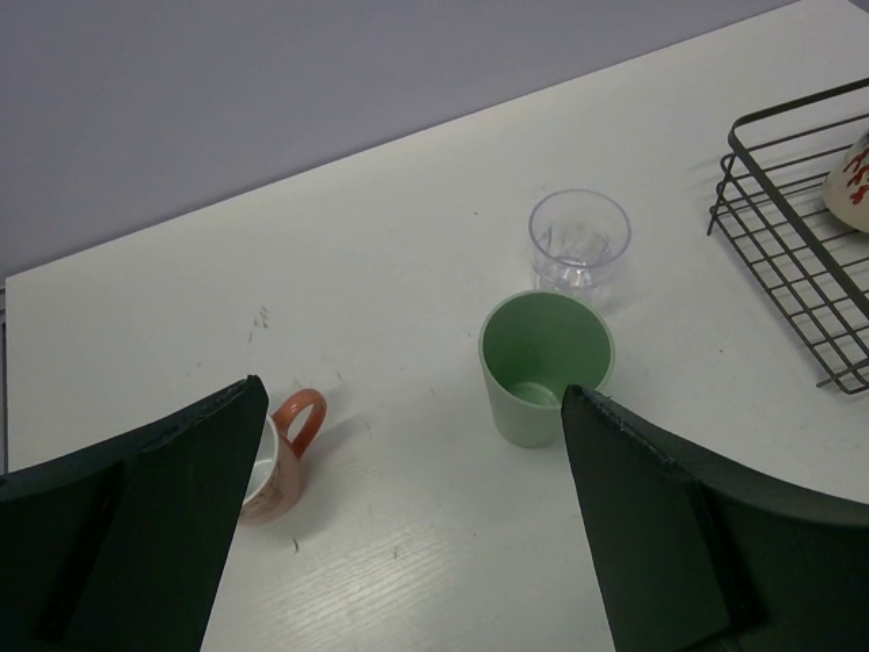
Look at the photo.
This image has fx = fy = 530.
**Which side of the green tumbler seen at (543, 364) would I tap, left or right as seen in the image, to move it closer to the pinkish mug seen at (283, 459)?**
right

**Suppose something hits the green tumbler seen at (543, 364) on the side next to the pinkish mug seen at (283, 459). Does the green tumbler seen at (543, 364) move right or left in the image?**
right

